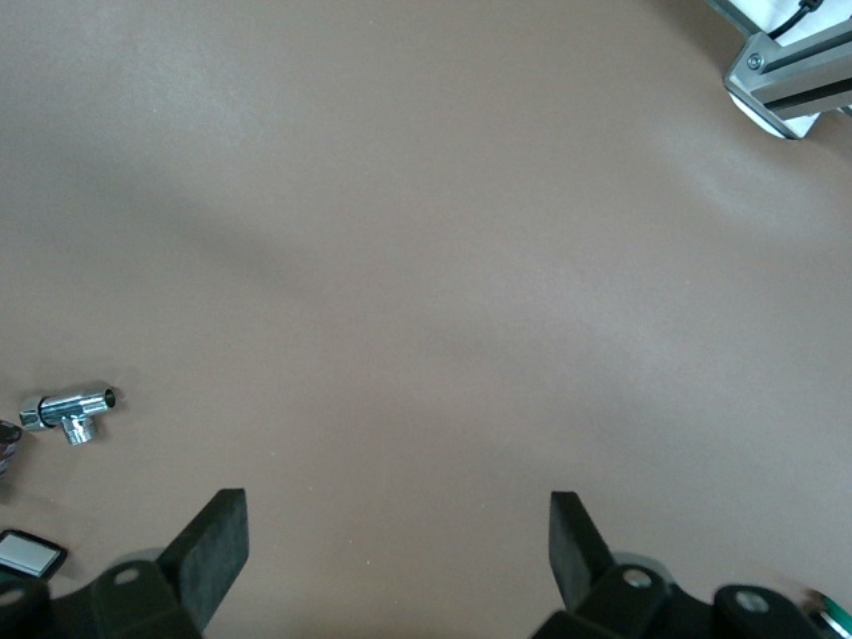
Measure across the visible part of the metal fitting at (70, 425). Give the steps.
Real size ≈ 3.6 cm
Opposite edges: (66, 396), (73, 443)
Size in the image = √((73 - 66)² + (443 - 396)²) = 48 px
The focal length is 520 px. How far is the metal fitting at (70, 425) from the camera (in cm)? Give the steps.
Distance = focal length · real size / size in the image = 520 · 3.6 / 48 = 39.0 cm
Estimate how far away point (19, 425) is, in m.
0.389
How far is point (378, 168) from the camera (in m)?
0.380
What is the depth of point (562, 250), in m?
0.407
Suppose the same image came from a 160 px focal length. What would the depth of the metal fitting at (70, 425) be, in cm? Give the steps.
Distance = focal length · real size / size in the image = 160 · 3.6 / 48 = 12.0 cm
